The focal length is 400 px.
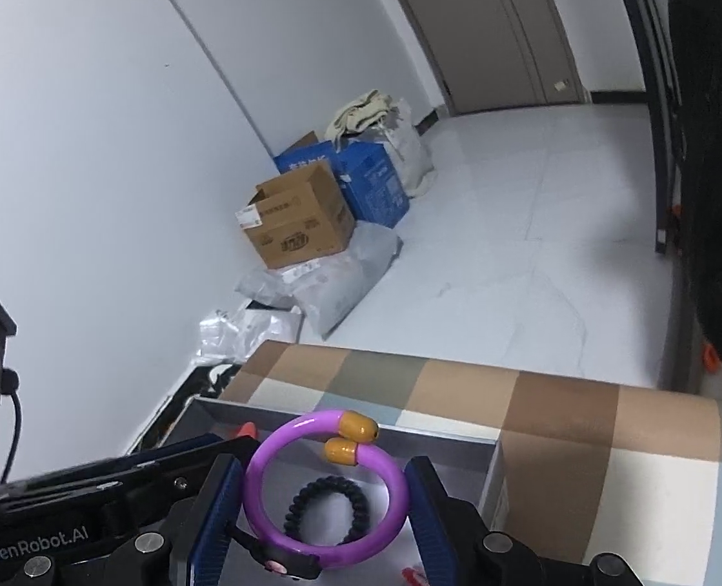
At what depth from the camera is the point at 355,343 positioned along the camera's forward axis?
3.176 ft

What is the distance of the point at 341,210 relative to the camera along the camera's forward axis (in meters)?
1.119

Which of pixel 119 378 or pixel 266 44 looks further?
pixel 266 44

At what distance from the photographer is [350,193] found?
1.201m

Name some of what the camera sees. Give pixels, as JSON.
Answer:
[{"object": "black bracelet", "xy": [328, 510]}]

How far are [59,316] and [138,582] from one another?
96.2 centimetres

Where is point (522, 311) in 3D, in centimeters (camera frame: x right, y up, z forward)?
(35.9, -3.1, 83.7)

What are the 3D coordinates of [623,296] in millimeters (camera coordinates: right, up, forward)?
(581, 19, 744)

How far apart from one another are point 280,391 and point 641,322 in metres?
0.749

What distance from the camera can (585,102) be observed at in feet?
5.845

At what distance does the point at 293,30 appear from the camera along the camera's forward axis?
4.394ft

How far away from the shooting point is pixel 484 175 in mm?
1447

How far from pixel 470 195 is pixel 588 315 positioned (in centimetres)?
72.5

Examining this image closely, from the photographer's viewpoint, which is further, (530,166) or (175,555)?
(530,166)

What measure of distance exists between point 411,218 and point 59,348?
1.152 m

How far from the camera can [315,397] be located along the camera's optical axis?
27.0 centimetres

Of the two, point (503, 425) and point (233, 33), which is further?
point (233, 33)

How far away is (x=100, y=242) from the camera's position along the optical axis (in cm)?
83.1
